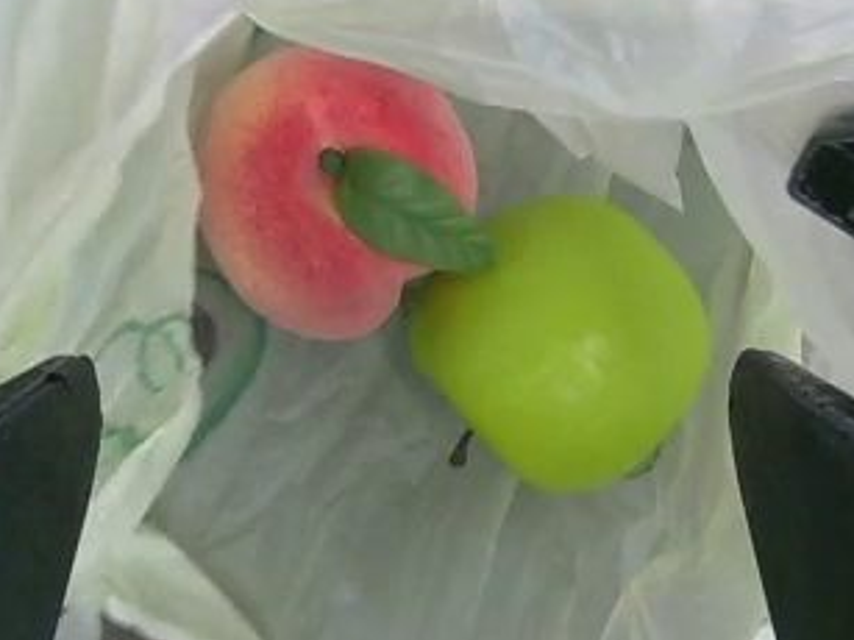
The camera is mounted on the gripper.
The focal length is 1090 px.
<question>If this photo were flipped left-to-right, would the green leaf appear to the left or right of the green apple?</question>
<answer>right</answer>
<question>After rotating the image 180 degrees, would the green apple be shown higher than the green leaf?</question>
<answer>yes</answer>
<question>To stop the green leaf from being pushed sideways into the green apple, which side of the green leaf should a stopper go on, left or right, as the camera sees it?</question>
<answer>right</answer>
